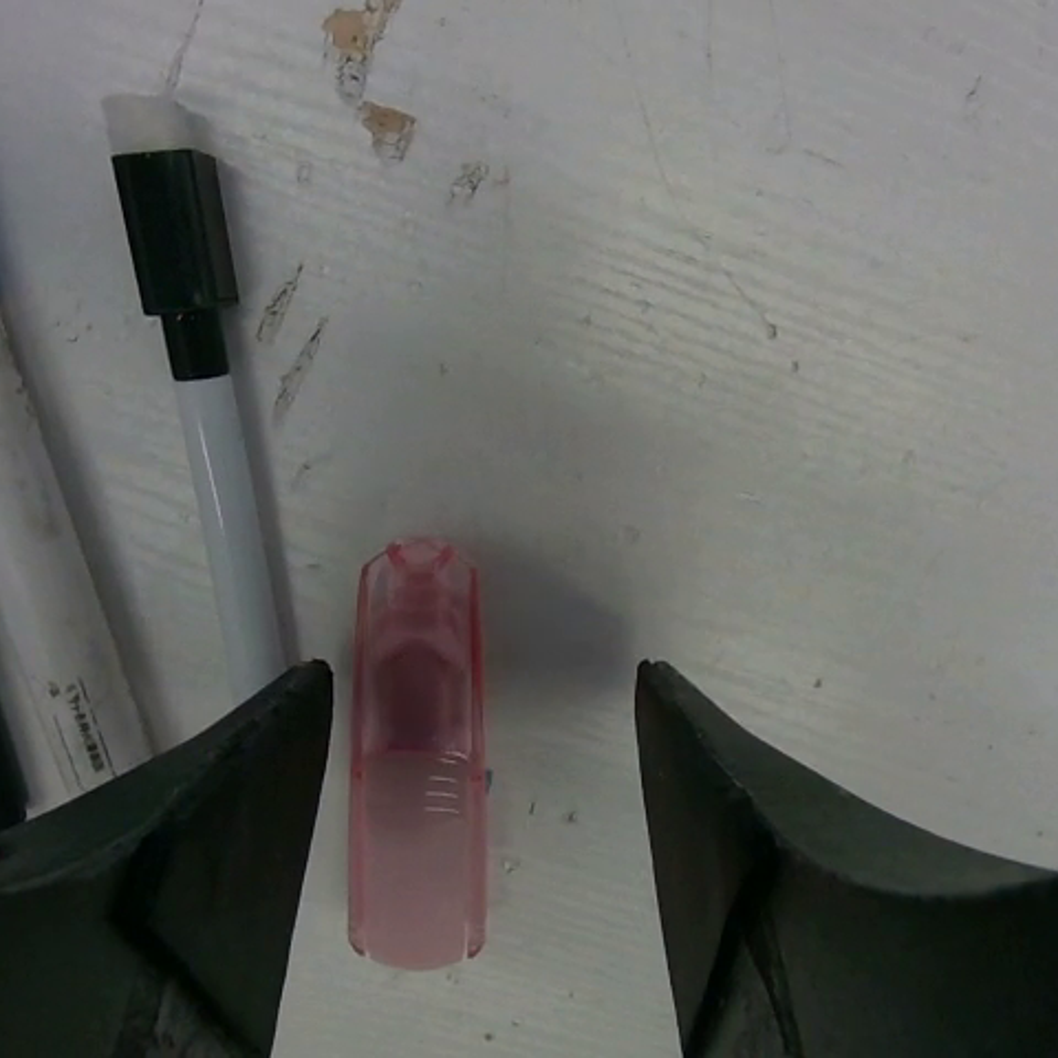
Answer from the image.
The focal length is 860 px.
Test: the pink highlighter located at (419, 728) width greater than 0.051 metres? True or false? false
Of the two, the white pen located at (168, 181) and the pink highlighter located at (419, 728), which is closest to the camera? That would be the white pen.
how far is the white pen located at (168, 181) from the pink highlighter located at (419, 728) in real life Somewhere around 9.5 centimetres.
